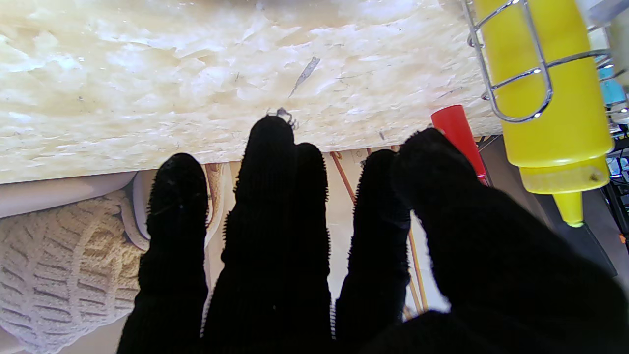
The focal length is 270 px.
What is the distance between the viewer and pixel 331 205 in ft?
1.725

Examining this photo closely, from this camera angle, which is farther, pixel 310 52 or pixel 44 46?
pixel 310 52

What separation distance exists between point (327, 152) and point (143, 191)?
333 mm

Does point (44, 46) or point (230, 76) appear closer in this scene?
point (44, 46)

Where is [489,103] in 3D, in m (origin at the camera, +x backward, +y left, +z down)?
(-0.445, -0.312, -0.119)

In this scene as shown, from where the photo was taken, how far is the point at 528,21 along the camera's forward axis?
134 mm

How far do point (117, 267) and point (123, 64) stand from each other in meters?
0.268

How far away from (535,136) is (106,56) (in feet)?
0.834

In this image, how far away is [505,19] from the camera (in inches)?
5.67

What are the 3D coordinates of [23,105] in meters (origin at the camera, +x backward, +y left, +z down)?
(-0.193, 0.205, -0.051)

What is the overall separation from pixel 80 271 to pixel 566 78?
18.28 inches

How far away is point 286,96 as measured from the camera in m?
0.271

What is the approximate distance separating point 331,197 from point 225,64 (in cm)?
37.3

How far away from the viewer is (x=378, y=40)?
21.0 cm

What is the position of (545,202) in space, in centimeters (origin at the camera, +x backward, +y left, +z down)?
(-66.3, -60.9, 6.8)

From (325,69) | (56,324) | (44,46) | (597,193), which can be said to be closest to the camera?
(44,46)

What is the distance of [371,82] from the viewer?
0.280 m

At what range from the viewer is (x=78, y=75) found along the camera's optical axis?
17.7 cm

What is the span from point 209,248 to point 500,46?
39.4 cm

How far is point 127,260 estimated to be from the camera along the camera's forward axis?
0.339 meters

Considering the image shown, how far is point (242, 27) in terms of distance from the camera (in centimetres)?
16.8

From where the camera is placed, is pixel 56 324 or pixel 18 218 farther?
pixel 18 218

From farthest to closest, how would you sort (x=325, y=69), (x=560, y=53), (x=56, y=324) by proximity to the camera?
1. (x=56, y=324)
2. (x=325, y=69)
3. (x=560, y=53)
